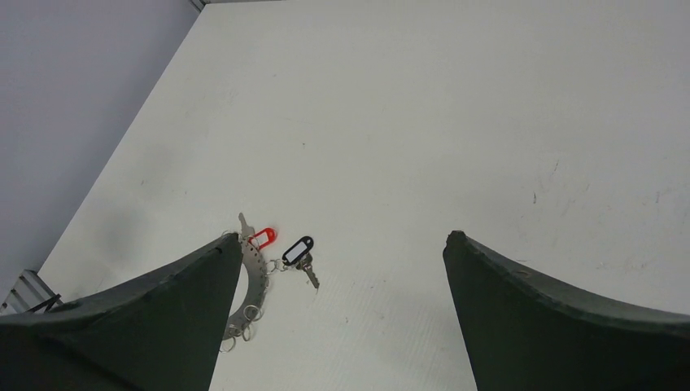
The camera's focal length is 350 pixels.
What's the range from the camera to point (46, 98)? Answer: 69.5 centimetres
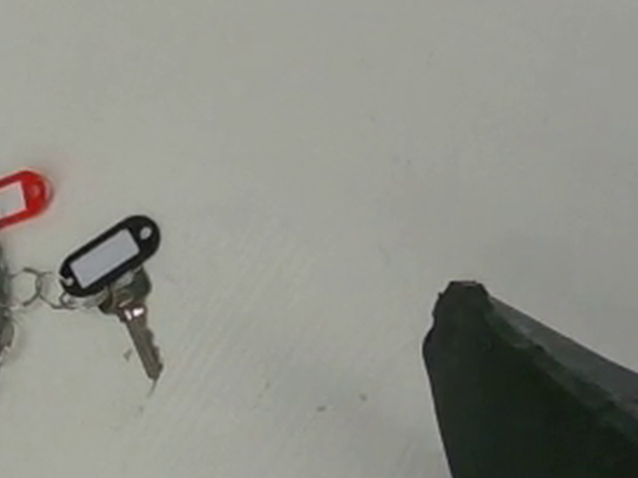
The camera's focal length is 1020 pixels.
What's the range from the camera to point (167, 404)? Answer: 41.2 centimetres
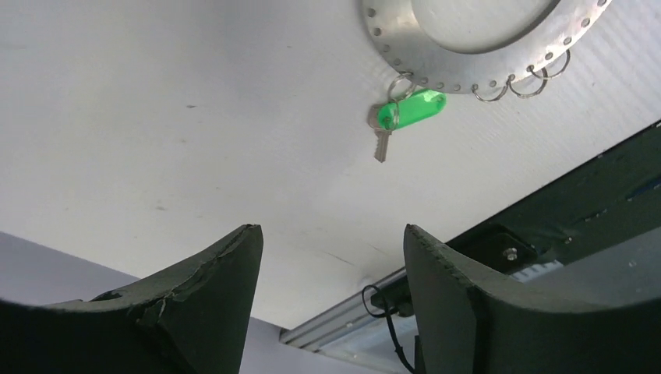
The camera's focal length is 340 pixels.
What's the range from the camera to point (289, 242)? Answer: 37.0 centimetres
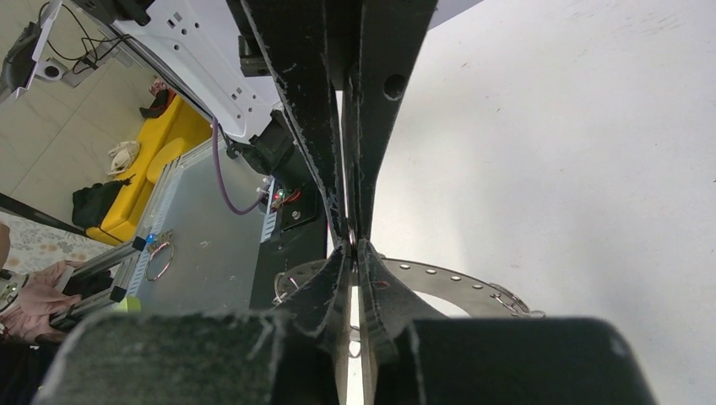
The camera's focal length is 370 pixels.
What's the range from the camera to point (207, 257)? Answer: 66.7 centimetres
